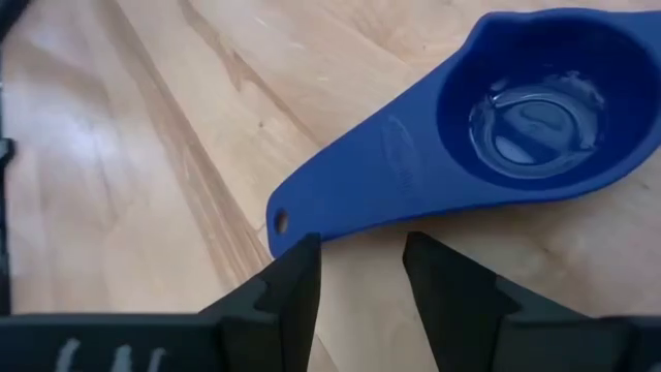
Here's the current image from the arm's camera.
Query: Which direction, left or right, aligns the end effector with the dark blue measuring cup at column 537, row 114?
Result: Right.
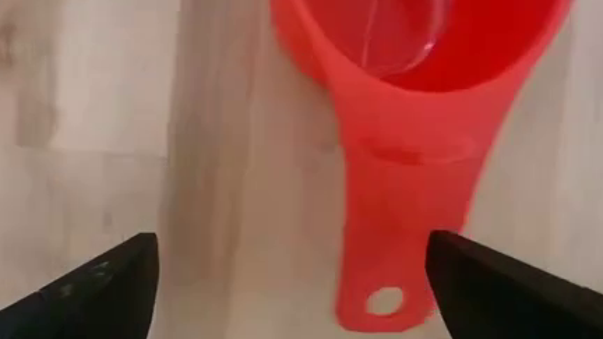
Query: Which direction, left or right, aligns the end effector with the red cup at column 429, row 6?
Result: Right.
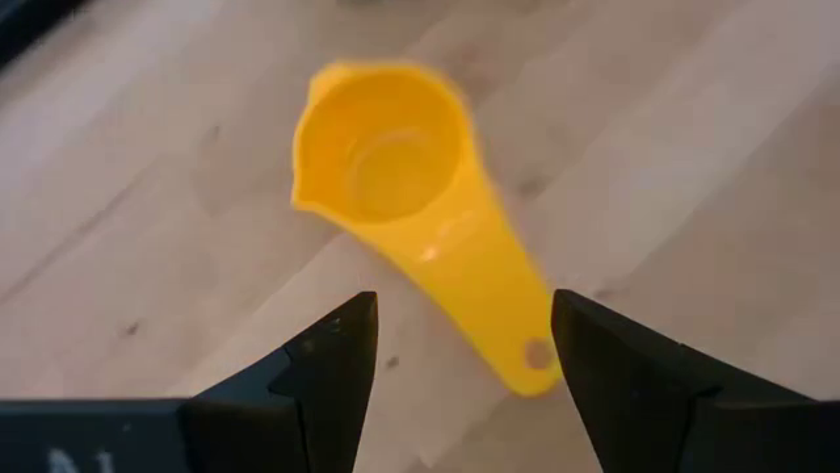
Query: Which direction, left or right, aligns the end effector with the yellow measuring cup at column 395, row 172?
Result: Left.
